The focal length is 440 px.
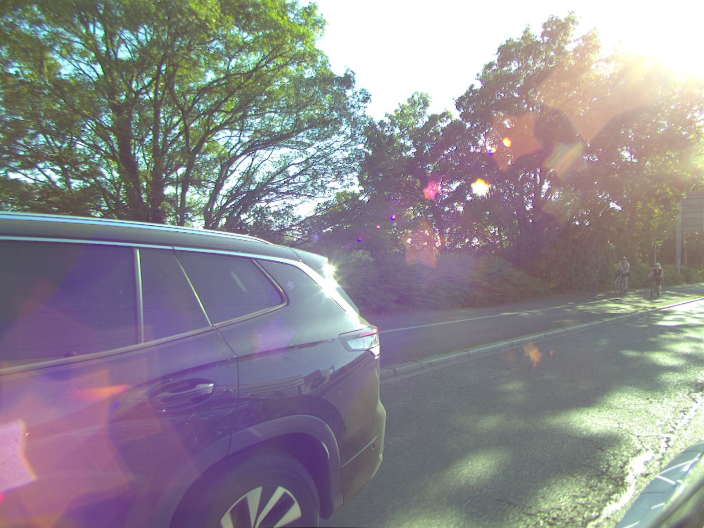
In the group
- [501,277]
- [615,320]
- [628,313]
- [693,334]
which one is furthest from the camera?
[501,277]

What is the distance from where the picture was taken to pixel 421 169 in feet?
70.5

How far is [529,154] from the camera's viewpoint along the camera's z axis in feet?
59.5

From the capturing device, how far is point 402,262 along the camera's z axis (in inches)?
516

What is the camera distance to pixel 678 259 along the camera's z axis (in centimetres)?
4684

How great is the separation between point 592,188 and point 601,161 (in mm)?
1861

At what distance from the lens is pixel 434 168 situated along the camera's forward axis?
70.8ft

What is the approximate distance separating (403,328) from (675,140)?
16.4 meters

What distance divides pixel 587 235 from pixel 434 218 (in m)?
7.29

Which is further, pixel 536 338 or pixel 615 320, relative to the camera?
pixel 615 320

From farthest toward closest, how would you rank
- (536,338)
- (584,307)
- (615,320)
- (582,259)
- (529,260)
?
(582,259) → (529,260) → (584,307) → (615,320) → (536,338)

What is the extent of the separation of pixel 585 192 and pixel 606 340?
11222mm

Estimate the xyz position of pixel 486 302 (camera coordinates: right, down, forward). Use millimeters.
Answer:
(4667, 1282, 15614)

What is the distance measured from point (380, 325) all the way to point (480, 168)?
14.0 m

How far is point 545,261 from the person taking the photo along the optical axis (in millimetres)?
19788

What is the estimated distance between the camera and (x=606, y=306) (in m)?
15.3

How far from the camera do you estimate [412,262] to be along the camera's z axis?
43.7 ft

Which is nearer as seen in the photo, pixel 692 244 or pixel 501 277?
pixel 501 277

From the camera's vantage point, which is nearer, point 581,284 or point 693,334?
point 693,334

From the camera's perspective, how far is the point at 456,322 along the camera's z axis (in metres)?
10.2

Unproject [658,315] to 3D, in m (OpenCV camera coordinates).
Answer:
(8.83, 1.44, 13.38)

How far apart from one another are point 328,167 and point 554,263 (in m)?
13.5

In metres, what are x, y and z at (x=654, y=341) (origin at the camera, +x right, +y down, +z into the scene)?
(5.69, 1.41, 8.71)
